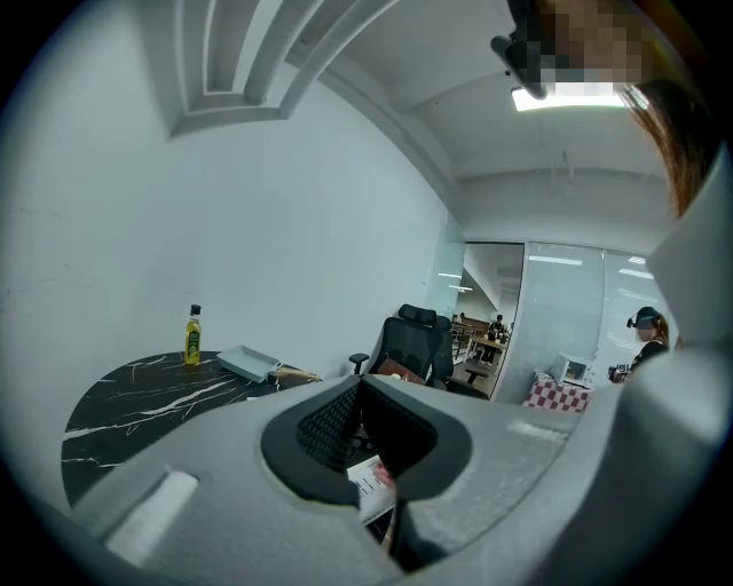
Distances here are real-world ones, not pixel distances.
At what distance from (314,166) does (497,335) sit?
532.2 centimetres

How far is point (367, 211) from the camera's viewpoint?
1.251 m

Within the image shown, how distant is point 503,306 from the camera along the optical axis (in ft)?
12.869

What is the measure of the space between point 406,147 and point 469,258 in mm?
2455

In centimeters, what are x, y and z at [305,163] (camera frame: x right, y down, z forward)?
(-35.4, -79.2, 89.6)

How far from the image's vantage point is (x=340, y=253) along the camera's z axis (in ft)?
3.816

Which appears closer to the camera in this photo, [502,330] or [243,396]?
[243,396]

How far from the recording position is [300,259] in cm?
99.4

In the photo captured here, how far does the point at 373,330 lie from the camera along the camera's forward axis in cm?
148.9

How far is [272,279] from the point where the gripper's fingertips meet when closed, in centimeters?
95.6

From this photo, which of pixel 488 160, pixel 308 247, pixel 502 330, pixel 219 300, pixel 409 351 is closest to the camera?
pixel 219 300

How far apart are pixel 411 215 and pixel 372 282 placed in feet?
2.685

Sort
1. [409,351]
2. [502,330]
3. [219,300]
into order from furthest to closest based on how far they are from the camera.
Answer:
[502,330]
[409,351]
[219,300]

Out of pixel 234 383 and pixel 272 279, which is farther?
pixel 272 279

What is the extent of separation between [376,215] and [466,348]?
4.455 metres

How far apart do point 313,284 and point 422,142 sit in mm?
2349

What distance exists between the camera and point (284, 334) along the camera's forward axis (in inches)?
39.07

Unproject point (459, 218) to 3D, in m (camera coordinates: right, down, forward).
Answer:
(1.664, -1.256, 2.608)

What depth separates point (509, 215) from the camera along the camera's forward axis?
205.0cm

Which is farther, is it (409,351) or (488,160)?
(488,160)

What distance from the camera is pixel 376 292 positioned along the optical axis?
1.436 m

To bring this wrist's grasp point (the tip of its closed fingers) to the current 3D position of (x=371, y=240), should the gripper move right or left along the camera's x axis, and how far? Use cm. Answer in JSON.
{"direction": "right", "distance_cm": 6.2}

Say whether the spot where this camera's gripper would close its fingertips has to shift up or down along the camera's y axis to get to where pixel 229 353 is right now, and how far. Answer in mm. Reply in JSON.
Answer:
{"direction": "down", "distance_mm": 195}

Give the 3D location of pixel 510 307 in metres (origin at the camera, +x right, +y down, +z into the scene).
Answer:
(3.936, 0.433, 3.788)

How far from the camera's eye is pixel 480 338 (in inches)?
156.73

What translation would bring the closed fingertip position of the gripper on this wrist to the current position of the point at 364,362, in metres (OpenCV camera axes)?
(0.011, 0.572, 1.342)

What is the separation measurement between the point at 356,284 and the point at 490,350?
4909 mm
